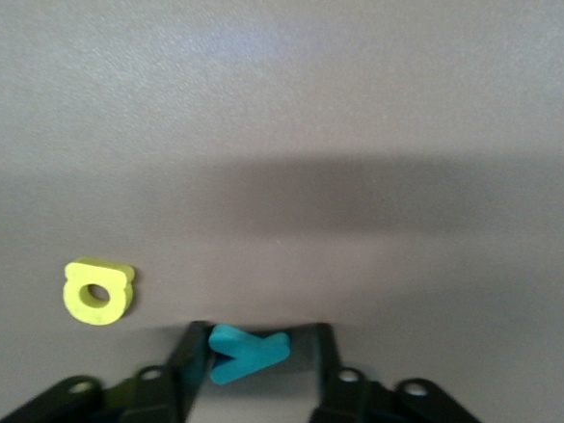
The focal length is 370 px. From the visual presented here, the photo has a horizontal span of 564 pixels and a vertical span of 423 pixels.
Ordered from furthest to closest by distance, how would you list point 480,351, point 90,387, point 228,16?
1. point 480,351
2. point 228,16
3. point 90,387

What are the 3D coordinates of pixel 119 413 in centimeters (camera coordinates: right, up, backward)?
(-4.6, -5.7, -10.6)

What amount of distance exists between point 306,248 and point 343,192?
0.087 feet

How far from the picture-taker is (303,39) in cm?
13.1

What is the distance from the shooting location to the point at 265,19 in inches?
5.11

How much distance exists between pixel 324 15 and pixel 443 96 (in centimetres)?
5.2

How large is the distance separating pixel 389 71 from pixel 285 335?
11.0 cm

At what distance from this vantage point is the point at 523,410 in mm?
162

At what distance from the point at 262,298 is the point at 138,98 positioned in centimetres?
9.0

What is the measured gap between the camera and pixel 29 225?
0.481 ft

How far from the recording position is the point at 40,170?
5.59 inches

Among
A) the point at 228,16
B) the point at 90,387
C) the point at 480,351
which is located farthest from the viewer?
the point at 480,351

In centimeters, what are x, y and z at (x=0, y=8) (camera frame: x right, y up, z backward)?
(-9.8, 7.1, -13.0)

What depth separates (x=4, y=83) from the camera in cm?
13.5

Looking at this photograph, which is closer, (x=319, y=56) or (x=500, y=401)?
(x=319, y=56)

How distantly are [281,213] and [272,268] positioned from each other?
23mm

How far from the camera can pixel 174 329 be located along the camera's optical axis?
15.6 cm

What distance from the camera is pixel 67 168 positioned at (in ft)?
0.465

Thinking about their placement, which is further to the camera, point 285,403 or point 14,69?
point 285,403

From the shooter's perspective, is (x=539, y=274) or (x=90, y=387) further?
(x=539, y=274)

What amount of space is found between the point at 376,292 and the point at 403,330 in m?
0.021

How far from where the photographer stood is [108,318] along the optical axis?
0.145 meters

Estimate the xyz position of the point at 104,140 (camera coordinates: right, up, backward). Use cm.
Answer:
(-6.6, 2.7, -13.9)
